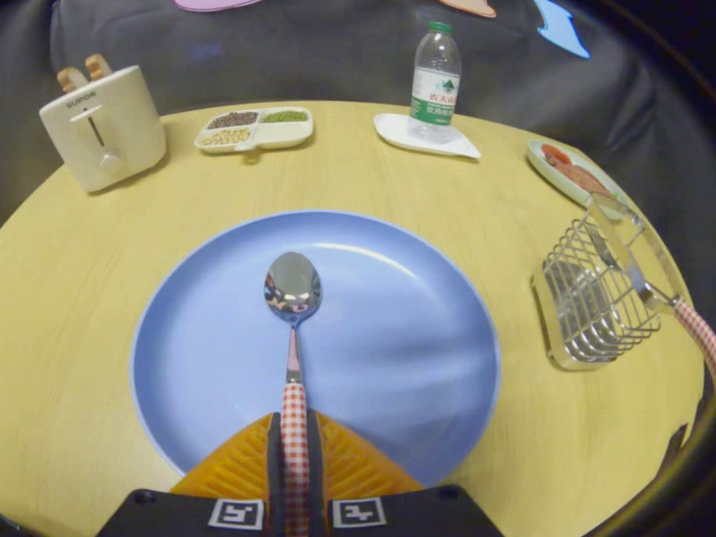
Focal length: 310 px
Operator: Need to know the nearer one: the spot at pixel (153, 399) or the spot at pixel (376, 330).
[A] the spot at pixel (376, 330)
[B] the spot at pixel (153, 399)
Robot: [B]
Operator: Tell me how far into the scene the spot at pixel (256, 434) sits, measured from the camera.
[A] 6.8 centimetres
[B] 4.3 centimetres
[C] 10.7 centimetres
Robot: [C]
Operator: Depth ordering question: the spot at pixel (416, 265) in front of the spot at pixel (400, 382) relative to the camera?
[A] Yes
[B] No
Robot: [B]
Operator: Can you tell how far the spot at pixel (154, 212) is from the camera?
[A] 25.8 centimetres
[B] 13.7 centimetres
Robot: [A]
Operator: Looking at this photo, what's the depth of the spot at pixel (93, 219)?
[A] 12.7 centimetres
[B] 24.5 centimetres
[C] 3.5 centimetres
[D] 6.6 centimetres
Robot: [B]
